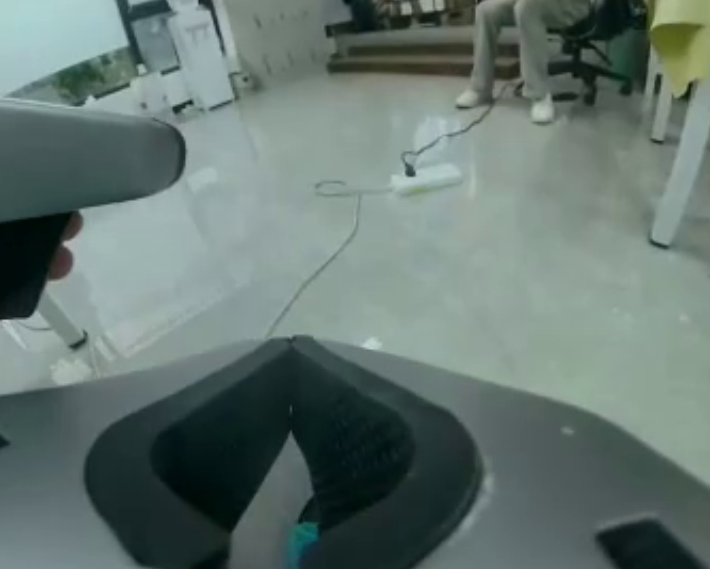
depth reading for the point at column 271, row 62:
2.37 metres
distance from the point at column 175, row 301 to the point at column 391, row 62:
2.46 metres
the point at column 167, row 79 depth value:
2.16 metres
foreground pick, the point at column 280, row 82 vs the point at column 175, row 301:
the point at column 175, row 301
the point at column 205, row 64–the point at column 271, row 62 distance:
0.65 metres
